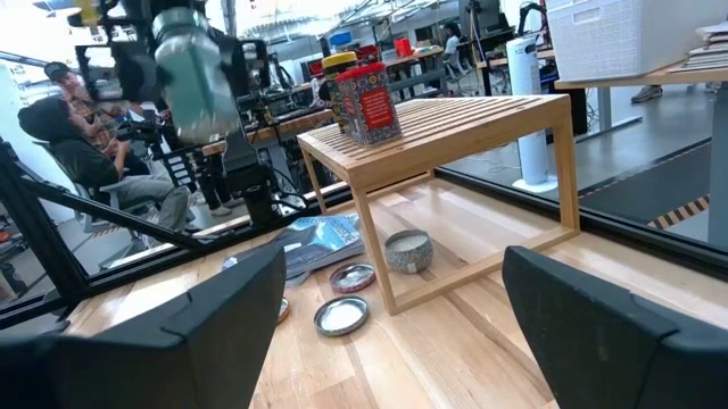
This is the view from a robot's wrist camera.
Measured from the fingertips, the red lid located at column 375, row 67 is 12 inches away.
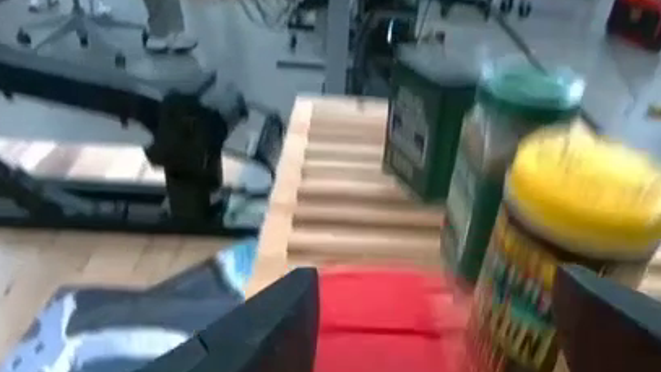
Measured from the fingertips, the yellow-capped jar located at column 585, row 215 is 2 inches away.
